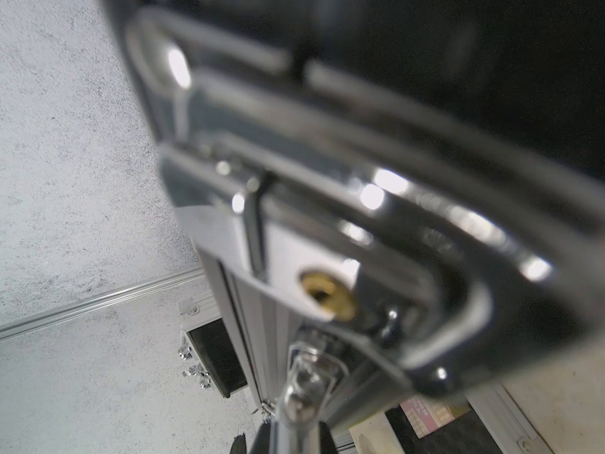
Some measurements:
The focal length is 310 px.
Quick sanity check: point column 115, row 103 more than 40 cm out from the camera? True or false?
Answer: true
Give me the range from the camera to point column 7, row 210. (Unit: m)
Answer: 0.566
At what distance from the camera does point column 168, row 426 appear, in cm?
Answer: 71.7
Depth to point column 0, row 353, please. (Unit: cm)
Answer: 76.0
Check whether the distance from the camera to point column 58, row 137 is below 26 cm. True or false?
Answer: false
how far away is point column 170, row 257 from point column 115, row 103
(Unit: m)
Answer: 0.442
